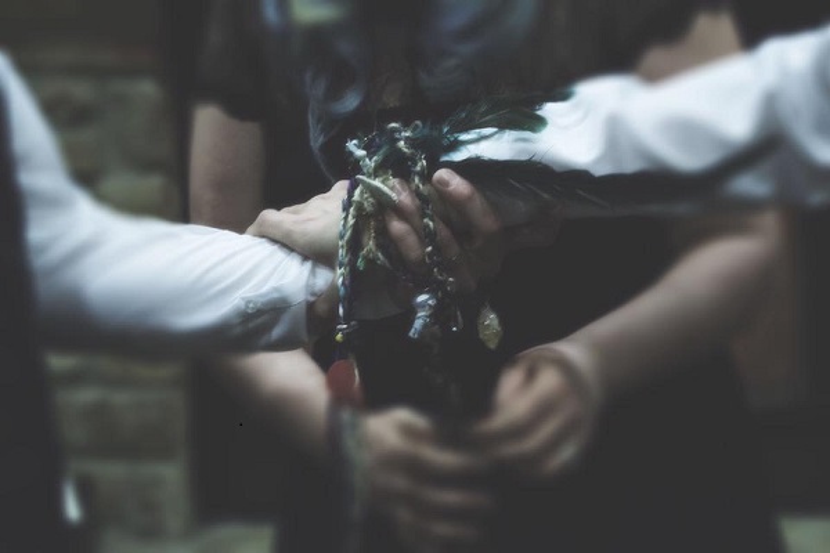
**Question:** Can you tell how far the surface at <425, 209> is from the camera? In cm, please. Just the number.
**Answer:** 155

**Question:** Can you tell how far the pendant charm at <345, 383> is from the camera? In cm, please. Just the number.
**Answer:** 160

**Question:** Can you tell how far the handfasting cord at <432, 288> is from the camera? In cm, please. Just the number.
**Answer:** 157

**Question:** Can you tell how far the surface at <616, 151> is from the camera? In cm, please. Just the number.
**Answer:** 149

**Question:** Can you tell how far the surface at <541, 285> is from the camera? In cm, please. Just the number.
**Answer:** 163

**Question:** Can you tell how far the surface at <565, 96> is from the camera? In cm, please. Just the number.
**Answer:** 157

